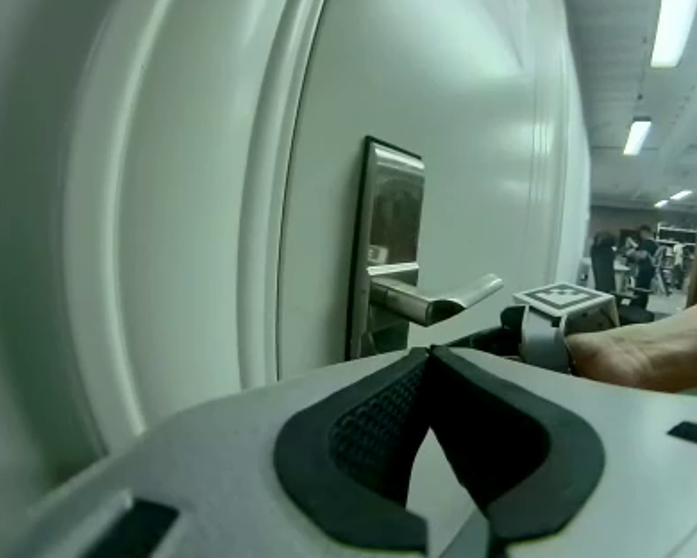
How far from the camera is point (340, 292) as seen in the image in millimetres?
212

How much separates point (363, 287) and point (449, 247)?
148mm

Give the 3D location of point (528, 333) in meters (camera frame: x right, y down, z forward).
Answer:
(0.119, 0.043, 0.160)

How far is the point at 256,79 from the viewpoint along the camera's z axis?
4.70 inches

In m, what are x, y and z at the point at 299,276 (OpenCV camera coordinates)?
(-0.033, -0.001, 0.185)

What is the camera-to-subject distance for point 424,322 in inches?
7.81

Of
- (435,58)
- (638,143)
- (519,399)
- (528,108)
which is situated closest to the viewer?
(519,399)

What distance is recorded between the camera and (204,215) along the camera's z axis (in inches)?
4.85

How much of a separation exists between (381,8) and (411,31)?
42 millimetres

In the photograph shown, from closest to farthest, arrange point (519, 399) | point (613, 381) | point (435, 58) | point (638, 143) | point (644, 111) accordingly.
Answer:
point (519, 399) < point (613, 381) < point (435, 58) < point (644, 111) < point (638, 143)

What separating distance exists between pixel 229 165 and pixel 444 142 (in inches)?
8.72

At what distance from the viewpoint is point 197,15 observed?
80 millimetres

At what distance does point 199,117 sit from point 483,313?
0.46 metres

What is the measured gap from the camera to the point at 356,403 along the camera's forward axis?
0.245ft

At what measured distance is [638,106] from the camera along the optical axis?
3.852 feet

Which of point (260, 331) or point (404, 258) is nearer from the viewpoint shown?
point (260, 331)

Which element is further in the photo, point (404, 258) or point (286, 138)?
point (404, 258)

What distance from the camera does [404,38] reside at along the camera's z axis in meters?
0.17

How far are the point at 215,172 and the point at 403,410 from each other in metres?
0.13

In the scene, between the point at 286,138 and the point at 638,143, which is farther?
the point at 638,143

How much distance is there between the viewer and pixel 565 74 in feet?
1.96

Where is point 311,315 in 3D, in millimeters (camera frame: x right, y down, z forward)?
(-26, 26, 200)

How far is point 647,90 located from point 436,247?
9.018 ft
